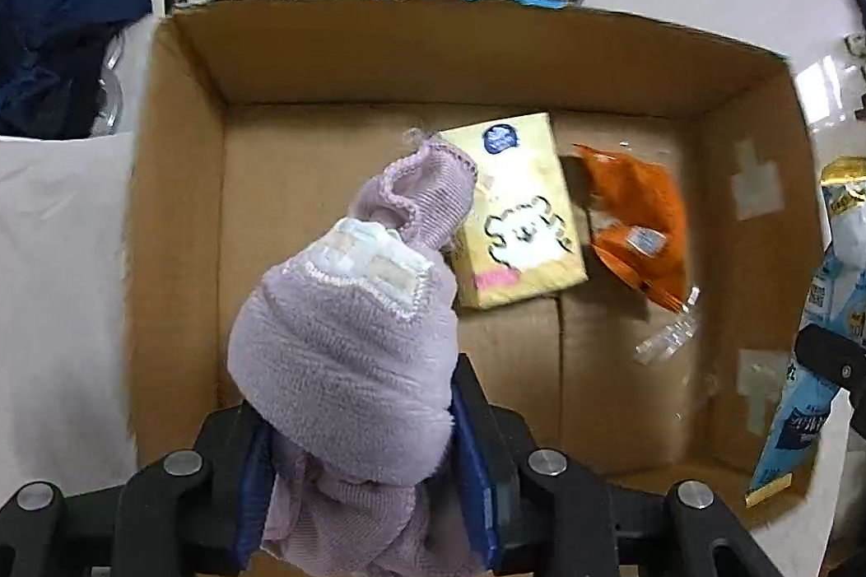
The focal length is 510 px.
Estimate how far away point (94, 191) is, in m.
0.288
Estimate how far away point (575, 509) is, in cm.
6.2
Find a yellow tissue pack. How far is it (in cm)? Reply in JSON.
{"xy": [519, 248], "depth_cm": 24.3}
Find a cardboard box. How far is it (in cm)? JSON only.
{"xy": [276, 104], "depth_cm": 29.3}
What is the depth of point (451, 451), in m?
0.089
